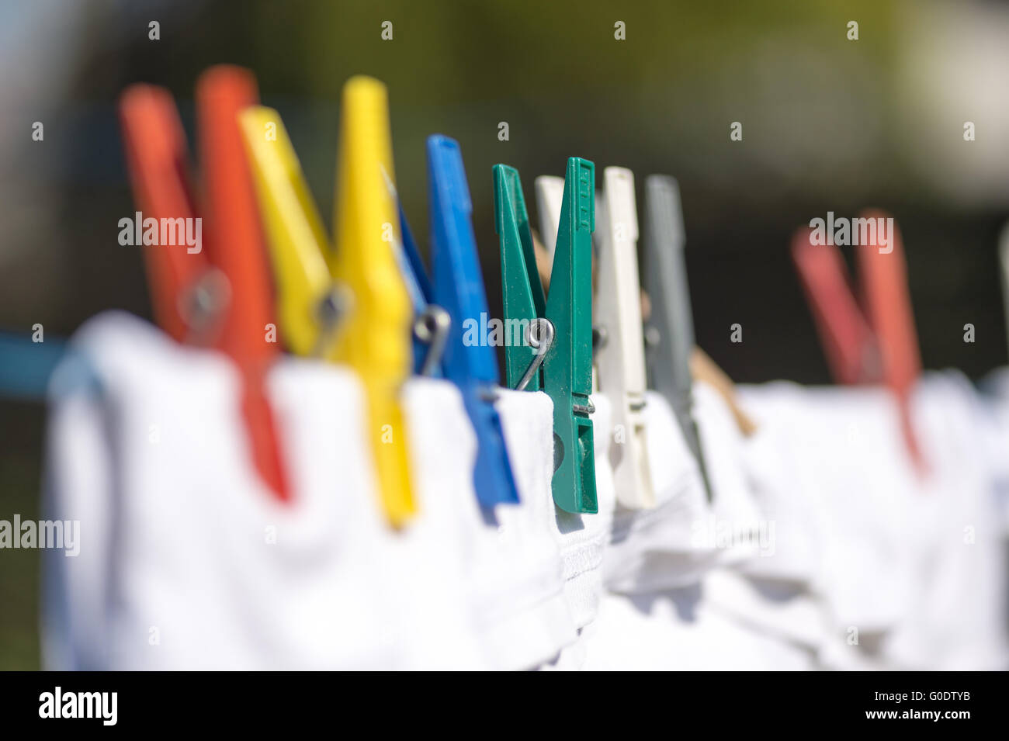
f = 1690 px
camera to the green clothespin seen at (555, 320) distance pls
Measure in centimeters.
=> approx. 33.5 cm
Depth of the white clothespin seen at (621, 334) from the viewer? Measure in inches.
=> approx. 14.5 in
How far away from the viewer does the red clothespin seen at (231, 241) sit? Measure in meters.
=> approx. 0.278 m
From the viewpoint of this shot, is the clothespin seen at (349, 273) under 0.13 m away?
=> no
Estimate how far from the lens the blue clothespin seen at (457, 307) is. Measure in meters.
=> approx. 0.310 m
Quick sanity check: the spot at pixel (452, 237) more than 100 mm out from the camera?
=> yes
